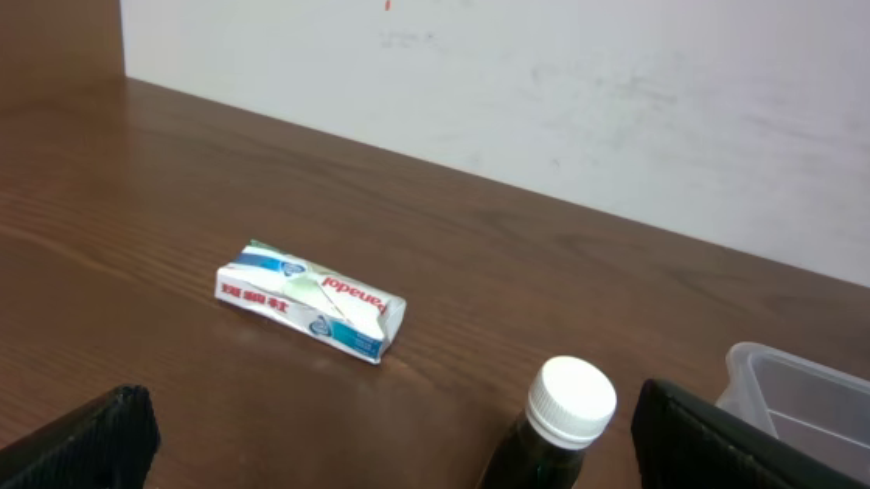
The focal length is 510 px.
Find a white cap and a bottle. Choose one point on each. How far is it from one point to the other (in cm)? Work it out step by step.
White cap: pixel (570, 396), depth ~ 18.3 cm
Bottle: pixel (536, 461), depth ~ 19.1 cm
Difference across the image ~ 2.9 cm
Depth difference = 19.1 - 18.3 = 0.8 cm
Total distance = sqrt(difference across the image**2 + depth difference**2) = sqrt(2.9**2 + 0.8**2) = 3.0 cm
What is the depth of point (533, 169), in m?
0.585
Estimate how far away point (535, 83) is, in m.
0.541
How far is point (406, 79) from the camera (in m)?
0.578
